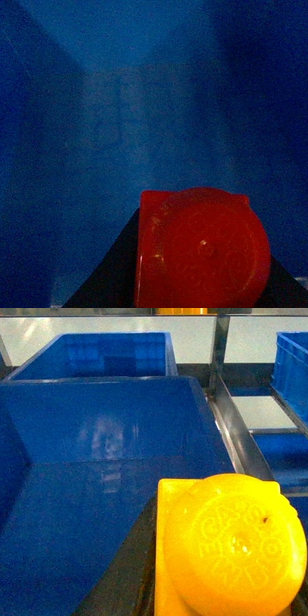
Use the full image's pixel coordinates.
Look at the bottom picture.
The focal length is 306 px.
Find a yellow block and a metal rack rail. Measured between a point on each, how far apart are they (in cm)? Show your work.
Yellow block: pixel (227, 543), depth ≈ 6.3 cm
Metal rack rail: pixel (235, 443), depth ≈ 73.5 cm
Gap in the image plane ≈ 13.0 cm
Depth gap = 73.5 - 6.3 = 67.2 cm
Total distance = sqrt(gap in the image plane^2 + depth gap^2) = sqrt(13.0^2 + 67.2^2) = 68.4 cm
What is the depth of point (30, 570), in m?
0.413
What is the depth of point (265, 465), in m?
0.548
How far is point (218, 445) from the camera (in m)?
0.369
